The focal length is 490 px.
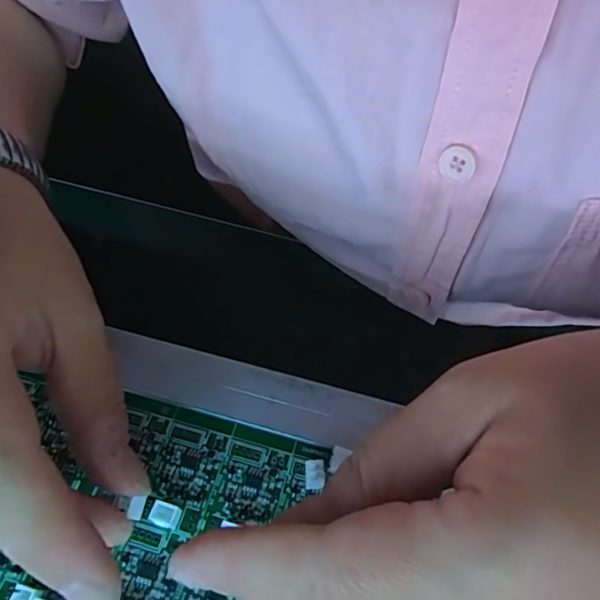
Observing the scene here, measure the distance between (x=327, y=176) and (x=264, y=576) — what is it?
5.52 inches

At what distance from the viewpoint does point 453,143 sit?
164 millimetres

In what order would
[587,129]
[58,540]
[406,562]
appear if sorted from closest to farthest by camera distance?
[406,562] → [58,540] → [587,129]

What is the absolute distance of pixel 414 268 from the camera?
206 mm

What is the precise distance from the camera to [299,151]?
0.19m

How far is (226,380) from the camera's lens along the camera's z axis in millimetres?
181

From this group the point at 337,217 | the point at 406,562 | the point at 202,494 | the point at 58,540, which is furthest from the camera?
the point at 337,217

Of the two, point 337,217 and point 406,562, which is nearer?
point 406,562

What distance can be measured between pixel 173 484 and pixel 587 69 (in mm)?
174

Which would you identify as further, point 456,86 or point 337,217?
point 337,217

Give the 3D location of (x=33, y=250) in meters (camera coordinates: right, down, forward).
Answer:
(-0.077, -0.014, 0.142)

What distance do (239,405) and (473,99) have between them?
0.421ft

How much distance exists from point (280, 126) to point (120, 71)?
0.799 ft

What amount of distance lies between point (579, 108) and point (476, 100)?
29 mm

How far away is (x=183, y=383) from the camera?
17.9 cm

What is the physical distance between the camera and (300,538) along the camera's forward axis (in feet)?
0.32

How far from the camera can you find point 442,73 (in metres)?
0.15

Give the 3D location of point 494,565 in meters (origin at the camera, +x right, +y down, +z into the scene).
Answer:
(0.031, 0.043, 0.079)

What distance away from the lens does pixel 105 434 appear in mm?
146

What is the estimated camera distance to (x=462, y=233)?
7.23 inches

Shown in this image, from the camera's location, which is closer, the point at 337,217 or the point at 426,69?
the point at 426,69

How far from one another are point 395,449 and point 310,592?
36mm

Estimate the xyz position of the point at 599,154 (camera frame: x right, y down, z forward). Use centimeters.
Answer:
(8.7, -4.2, 14.3)
